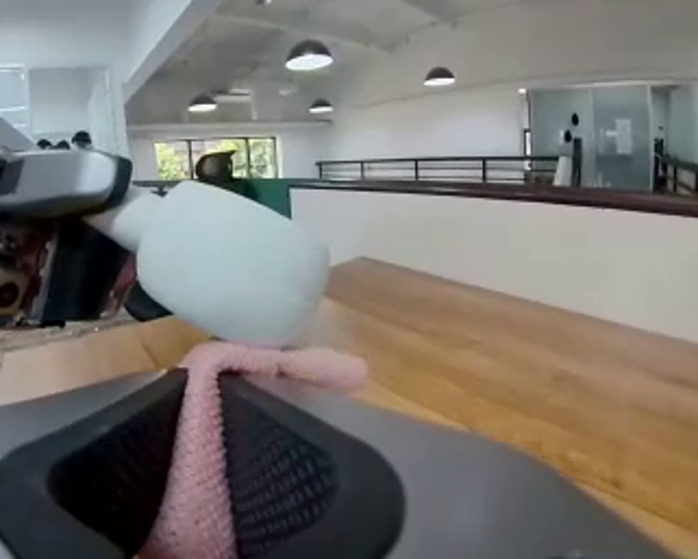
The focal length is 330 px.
> From this vantage point, how far off is the surface at (207, 305), in metres?
approx. 0.11 m
> delta depth the surface at (444, 120) vs the surface at (159, 53), in metres?
approx. 3.67 m
> Is the surface at (122, 122) nearer to the camera than the surface at (451, 227), or the other way round?
the surface at (451, 227)
> Camera-to-surface at (303, 27) range, in metres?
approx. 4.28 m
> Find the distance between the surface at (59, 112) and the camera. In metres, please.
approx. 2.17 m
